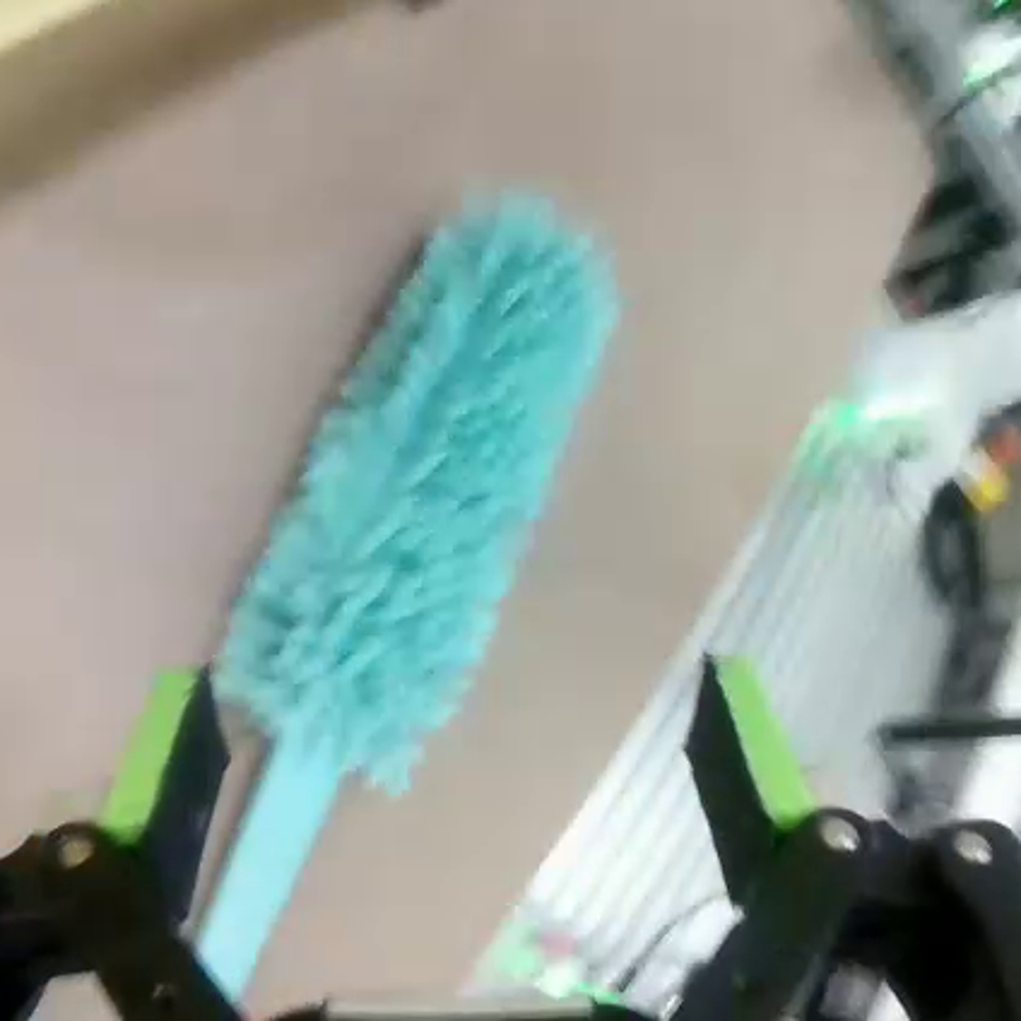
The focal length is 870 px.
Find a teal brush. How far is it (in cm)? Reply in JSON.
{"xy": [362, 617], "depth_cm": 37.3}
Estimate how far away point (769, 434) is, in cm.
60.3
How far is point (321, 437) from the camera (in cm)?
40.5
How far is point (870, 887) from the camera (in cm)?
8.9
